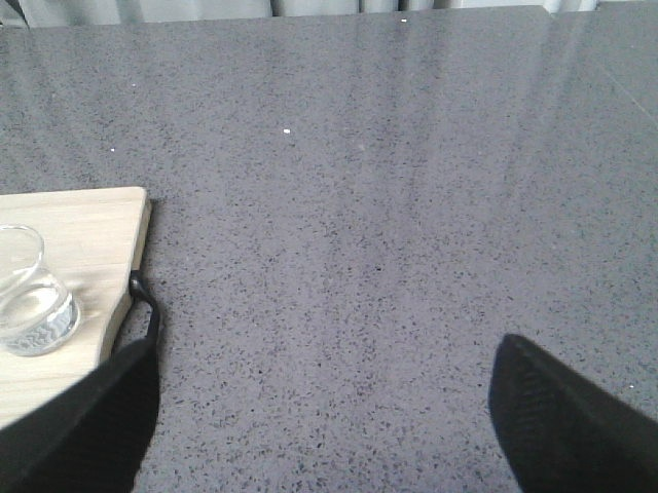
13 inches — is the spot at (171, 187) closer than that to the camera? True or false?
false
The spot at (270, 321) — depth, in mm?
around 322 millimeters
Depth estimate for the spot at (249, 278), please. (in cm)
around 34.6 centimeters
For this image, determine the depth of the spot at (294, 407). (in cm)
around 28.3 centimeters
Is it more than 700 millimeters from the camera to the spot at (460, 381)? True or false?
false
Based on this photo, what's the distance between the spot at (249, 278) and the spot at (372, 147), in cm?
around 17.9 centimeters
